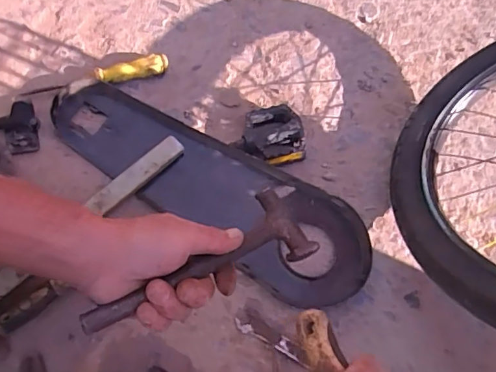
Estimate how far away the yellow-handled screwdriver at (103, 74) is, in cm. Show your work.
Opposite edges: (19, 93), (168, 63)
True size across the view: about 21.5 cm
Apparent size = sqrt((168 - 19)^2 + (93 - 63)^2) = 152 px
Focal length: about 480 px
Depth = focal length * true size / apparent size = 480 * 21.5 / 152 = 67.9 cm
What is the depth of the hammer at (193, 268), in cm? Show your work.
Opposite edges: (80, 324), (315, 241)
True size across the view: about 21.9 cm
Apparent size = sqrt((315 - 80)^2 + (324 - 241)^2) = 249 px
Depth = focal length * true size / apparent size = 480 * 21.9 / 249 = 42.2 cm
